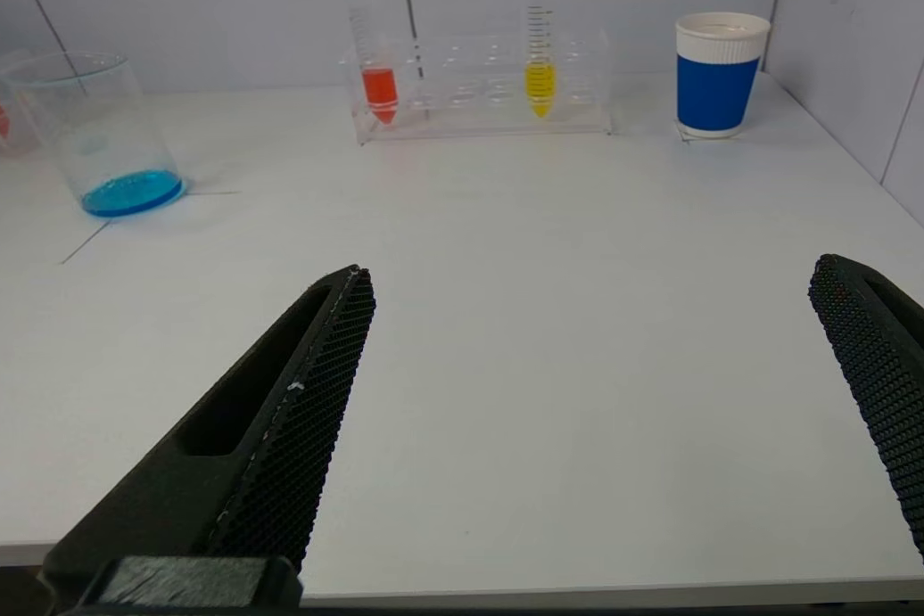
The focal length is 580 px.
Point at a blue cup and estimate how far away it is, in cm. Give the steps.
Pixel: (719, 35)
Edge pixels: (723, 12), (723, 136)
Size in the image = 136 − 12 = 124 px
Physical size ≈ 10.7 cm
Depth = focal length × physical size / size in the image = 580 × 10.7 / 124 = 50.0 cm
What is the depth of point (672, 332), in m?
0.317
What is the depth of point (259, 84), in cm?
67.6
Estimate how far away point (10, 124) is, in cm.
55.2
